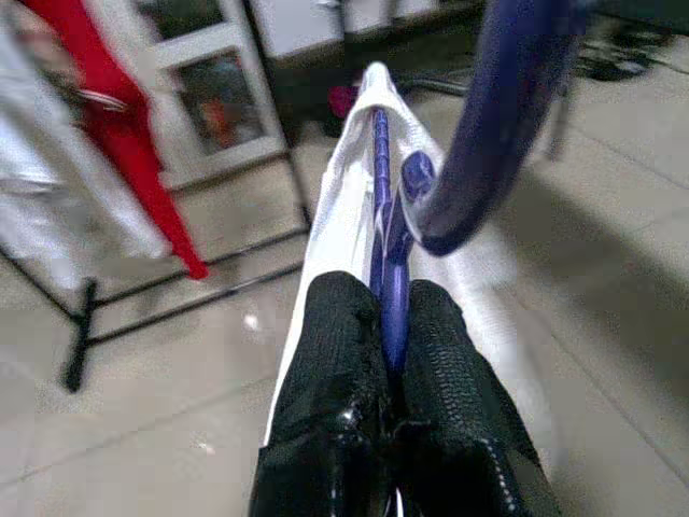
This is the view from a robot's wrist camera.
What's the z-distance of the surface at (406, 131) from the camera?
From the lens, the surface at (406, 131) is about 15.6 cm away.

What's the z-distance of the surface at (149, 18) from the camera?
From the lens, the surface at (149, 18) is about 111.8 cm away.

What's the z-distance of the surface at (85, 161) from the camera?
From the lens, the surface at (85, 161) is about 77.5 cm away.

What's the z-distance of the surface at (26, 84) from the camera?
From the lens, the surface at (26, 84) is about 68.2 cm away.

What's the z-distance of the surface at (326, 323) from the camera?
From the lens, the surface at (326, 323) is about 6.9 cm away.

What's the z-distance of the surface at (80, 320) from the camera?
From the lens, the surface at (80, 320) is about 106.4 cm away.

